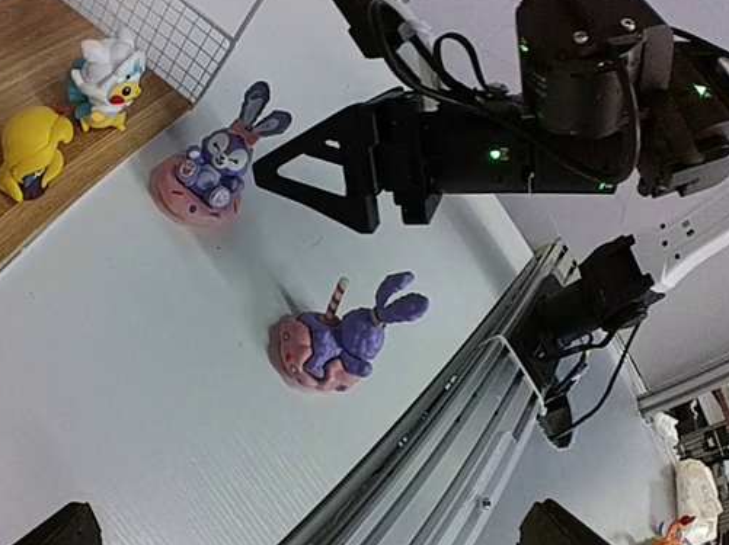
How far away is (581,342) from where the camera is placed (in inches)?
21.19

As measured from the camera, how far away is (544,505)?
90 millimetres

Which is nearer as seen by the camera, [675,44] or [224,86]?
[675,44]

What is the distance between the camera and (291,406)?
0.30 metres

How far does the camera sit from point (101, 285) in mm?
253

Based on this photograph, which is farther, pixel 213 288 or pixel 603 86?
pixel 213 288

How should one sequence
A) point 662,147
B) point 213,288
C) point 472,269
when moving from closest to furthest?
1. point 662,147
2. point 213,288
3. point 472,269

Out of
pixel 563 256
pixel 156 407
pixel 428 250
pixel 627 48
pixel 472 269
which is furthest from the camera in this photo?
pixel 563 256

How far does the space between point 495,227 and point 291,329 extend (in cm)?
40.9

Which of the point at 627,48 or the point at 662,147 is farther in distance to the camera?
the point at 662,147

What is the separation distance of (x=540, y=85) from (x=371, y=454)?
10.06 inches

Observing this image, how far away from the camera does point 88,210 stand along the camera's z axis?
10.57 inches

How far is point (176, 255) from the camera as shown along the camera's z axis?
0.30 meters

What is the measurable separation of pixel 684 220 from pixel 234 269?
1.392 feet

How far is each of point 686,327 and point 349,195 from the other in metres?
0.65

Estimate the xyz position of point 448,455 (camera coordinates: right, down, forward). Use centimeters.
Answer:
(6.8, 14.2, 36.6)

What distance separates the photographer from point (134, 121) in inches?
12.18

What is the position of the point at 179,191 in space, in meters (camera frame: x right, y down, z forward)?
(-0.118, -0.053, 0.300)

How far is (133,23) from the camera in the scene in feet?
1.05

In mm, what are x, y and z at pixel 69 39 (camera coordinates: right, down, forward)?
(-220, -181, 301)

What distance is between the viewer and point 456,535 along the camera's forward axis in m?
0.33

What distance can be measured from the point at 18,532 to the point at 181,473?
94 mm

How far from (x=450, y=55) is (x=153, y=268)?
0.58 meters
